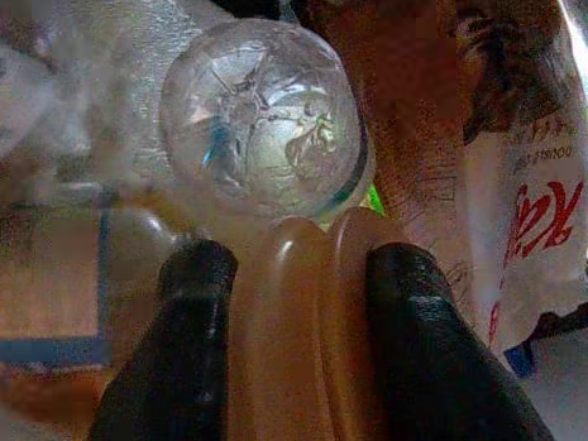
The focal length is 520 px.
What distance separates point 104,426 from the camera? Use cm. Digits only. -> 6.1
how far away is point 386,382 from the camera in this shot
Use cm. Digits only. -> 7.0
what depth is point 58,245 at
Use cm. Digits only. -> 21.0
Tell me the distance from the viewpoint to point 185,262. Use cm. Digits only. -> 9.0
Is point 459,332 less than 20 cm from the camera? Answer yes or no. -> yes
What's the z-distance of point 286,392 from the camera? Use cm. Digits only. -> 7.3
